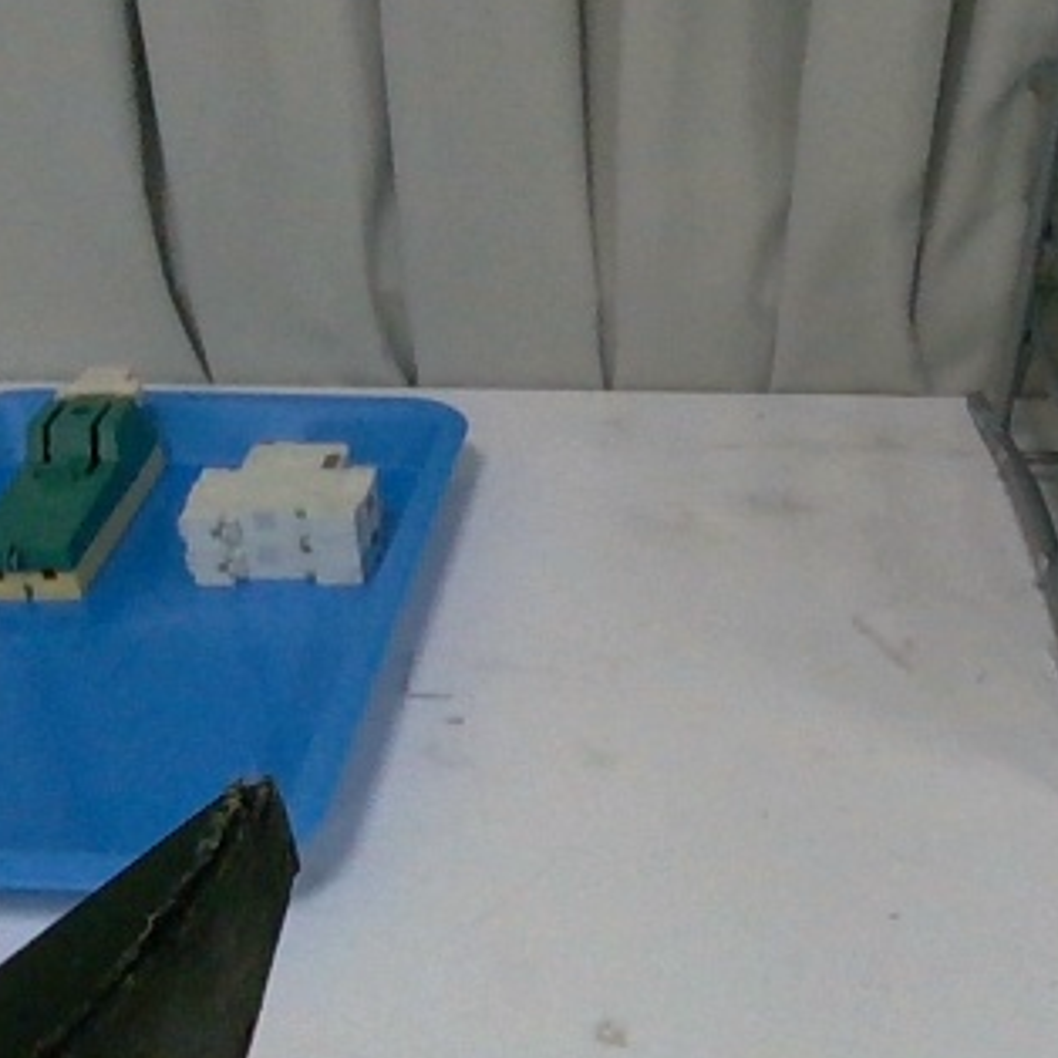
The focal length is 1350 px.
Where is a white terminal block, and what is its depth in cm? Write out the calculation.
Pixel: (284, 520)
Opposite edges: (183, 513), (382, 513)
Span in pixels = 382 - 183 = 199 px
True span ≈ 8.4 cm
Distance = focal length * true span / span in pixels = 1350 * 8.4 / 199 = 57.0 cm
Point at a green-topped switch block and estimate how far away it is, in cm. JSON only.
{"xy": [62, 486], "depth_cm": 60.1}
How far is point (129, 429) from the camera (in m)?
0.639
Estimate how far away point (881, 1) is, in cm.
62.1
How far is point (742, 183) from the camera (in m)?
0.689
